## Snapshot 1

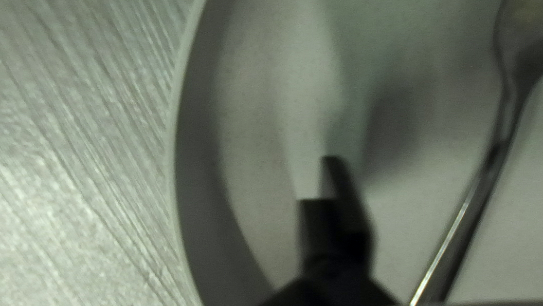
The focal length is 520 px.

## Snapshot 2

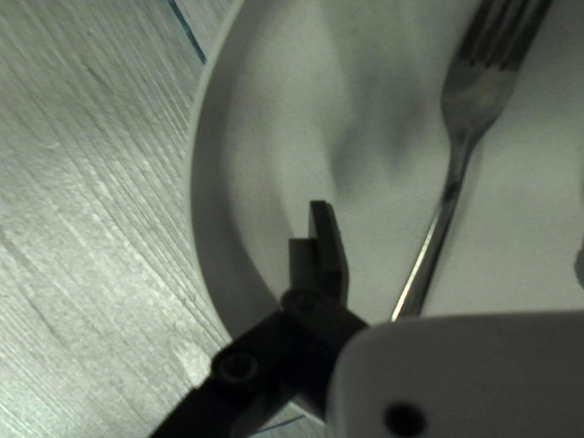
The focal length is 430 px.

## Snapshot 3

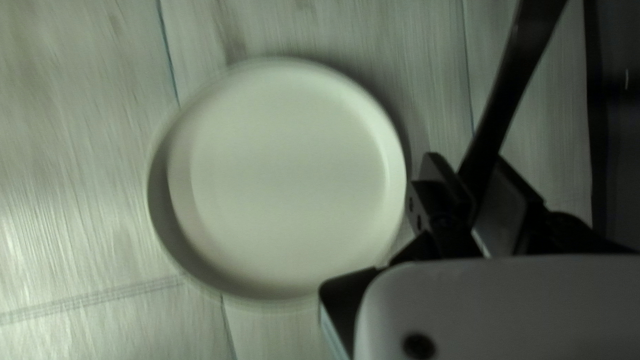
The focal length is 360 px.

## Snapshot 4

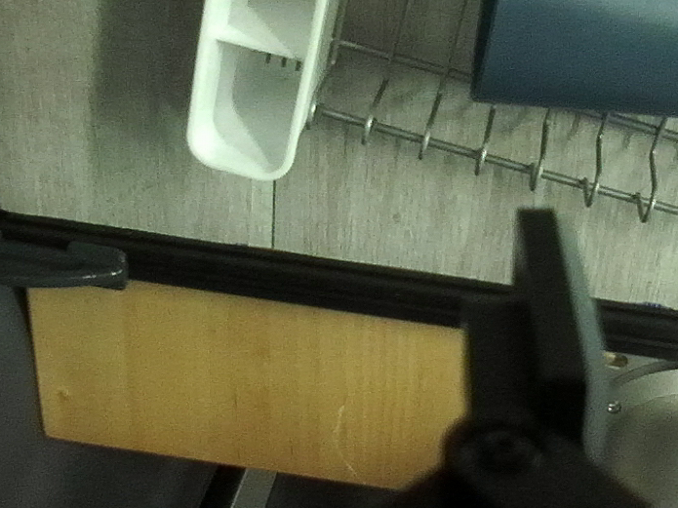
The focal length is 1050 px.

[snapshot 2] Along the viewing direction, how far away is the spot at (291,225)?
about 6.8 in
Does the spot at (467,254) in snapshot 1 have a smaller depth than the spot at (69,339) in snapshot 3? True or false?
true
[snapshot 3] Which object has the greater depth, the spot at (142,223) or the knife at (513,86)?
the spot at (142,223)
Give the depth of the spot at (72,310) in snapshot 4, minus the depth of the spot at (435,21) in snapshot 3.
9.7 in
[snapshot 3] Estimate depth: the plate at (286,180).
about 14.3 in
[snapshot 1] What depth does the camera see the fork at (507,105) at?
about 6.2 in
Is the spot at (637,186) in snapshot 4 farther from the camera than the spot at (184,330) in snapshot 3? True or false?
true
